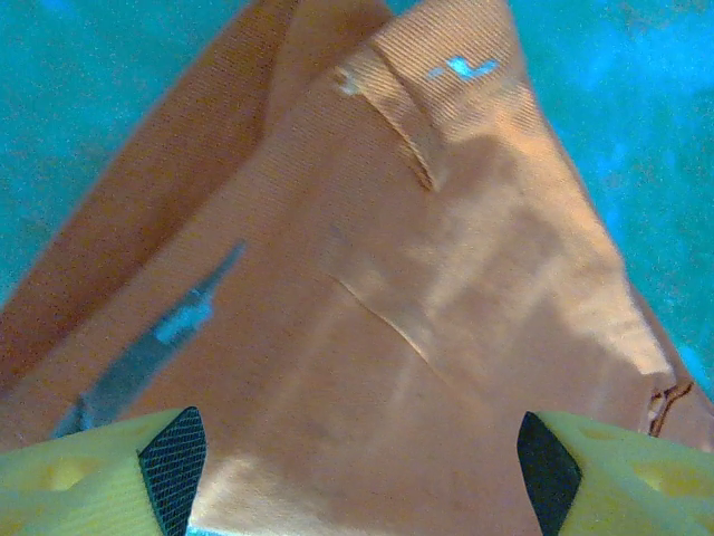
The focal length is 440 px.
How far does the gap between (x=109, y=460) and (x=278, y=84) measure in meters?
0.13

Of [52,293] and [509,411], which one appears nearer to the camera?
[52,293]

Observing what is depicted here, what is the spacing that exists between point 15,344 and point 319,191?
0.362ft

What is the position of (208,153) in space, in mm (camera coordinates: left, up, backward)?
(49, 37, -143)

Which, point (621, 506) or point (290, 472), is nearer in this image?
point (621, 506)

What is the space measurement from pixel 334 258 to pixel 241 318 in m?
0.04

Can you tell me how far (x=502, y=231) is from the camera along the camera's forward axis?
0.22 m

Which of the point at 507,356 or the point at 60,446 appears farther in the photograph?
the point at 507,356

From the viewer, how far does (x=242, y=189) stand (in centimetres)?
15.3

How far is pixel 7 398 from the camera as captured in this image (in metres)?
0.12

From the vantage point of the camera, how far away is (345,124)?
0.17 m

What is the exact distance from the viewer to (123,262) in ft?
0.44

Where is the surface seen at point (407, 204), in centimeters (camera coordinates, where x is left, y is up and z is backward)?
(-2.3, 2.8, -19.7)

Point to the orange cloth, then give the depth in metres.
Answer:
[424, 279], 0.207 metres

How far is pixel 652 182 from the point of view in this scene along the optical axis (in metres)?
0.32

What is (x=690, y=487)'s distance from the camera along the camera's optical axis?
6.3cm

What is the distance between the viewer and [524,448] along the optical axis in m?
0.09

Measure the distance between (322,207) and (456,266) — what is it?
0.08 meters
